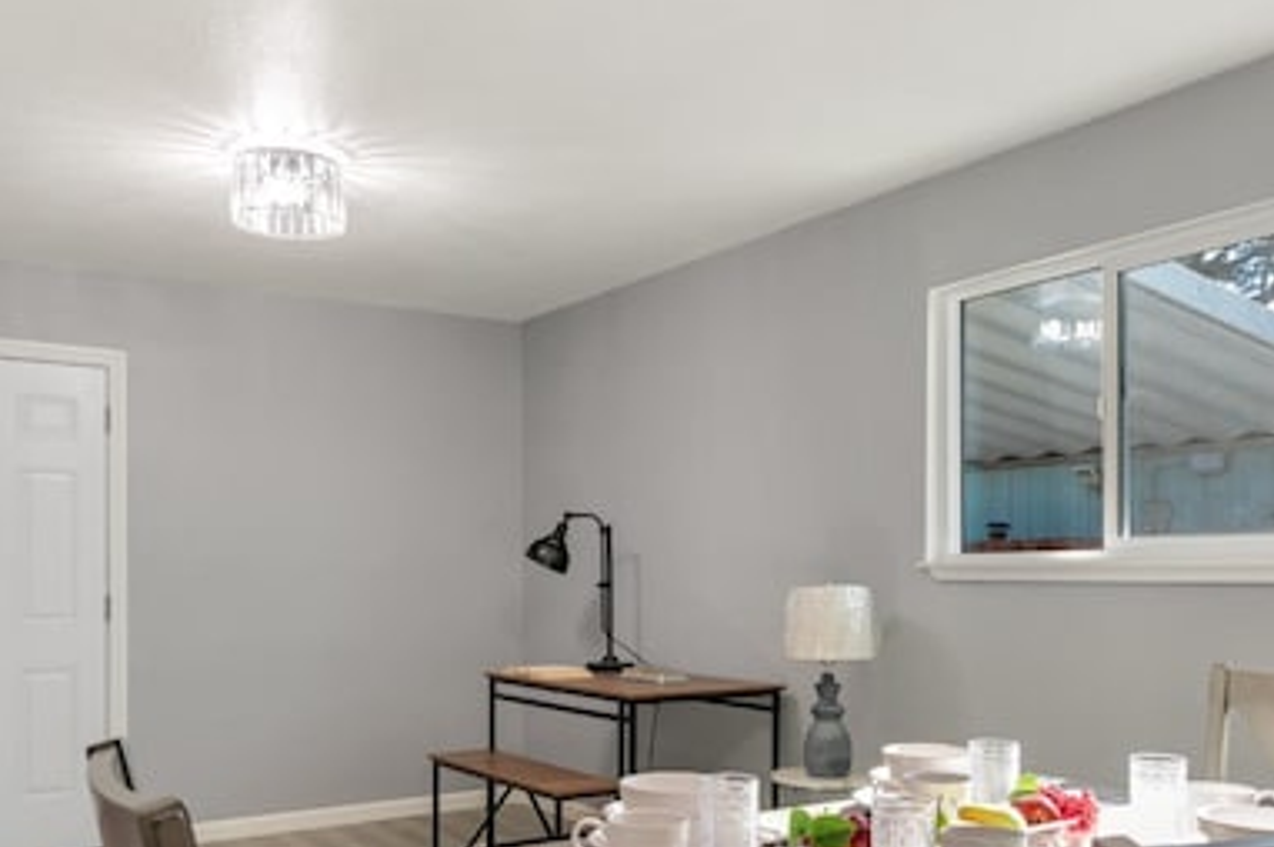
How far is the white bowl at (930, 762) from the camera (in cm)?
199.3
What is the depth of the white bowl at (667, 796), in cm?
162.2
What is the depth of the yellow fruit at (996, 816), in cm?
162.0
